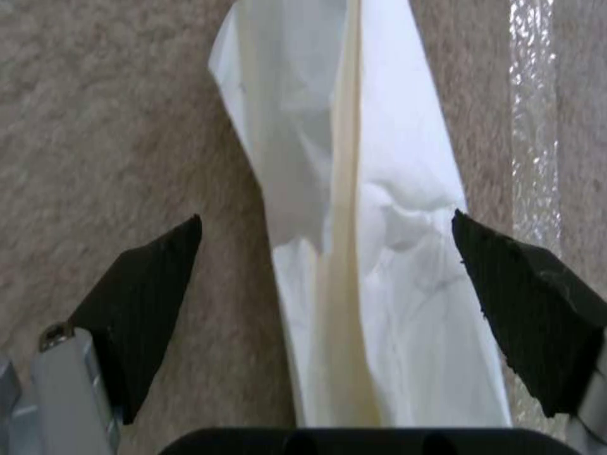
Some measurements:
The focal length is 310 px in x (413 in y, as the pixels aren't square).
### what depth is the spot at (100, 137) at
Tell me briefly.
It's roughly 10.3 cm from the lens.

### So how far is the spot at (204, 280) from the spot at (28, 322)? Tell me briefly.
About 5.2 cm apart.

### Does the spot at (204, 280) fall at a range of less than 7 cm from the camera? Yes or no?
No

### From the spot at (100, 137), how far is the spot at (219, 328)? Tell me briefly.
roughly 6.4 cm

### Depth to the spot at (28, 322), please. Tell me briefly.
9.3 cm or so.

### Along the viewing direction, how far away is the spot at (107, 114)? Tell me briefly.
The spot at (107, 114) sits about 10.5 cm away.

